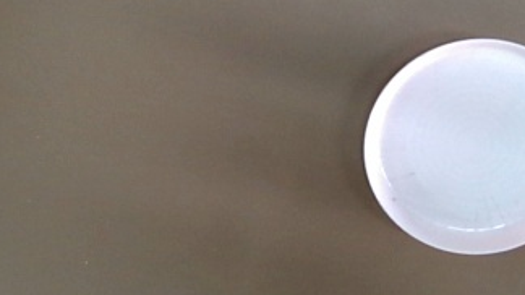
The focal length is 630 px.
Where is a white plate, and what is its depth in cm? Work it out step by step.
Pixel: (478, 133)
Endpoints: (479, 39), (479, 253)
Span in pixels = 253 - 39 = 214 px
Physical span: about 18.5 cm
Depth = focal length * physical span / span in pixels = 630 * 18.5 / 214 = 54.5 cm
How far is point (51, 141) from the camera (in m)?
0.57
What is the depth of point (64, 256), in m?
0.60
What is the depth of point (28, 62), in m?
0.56
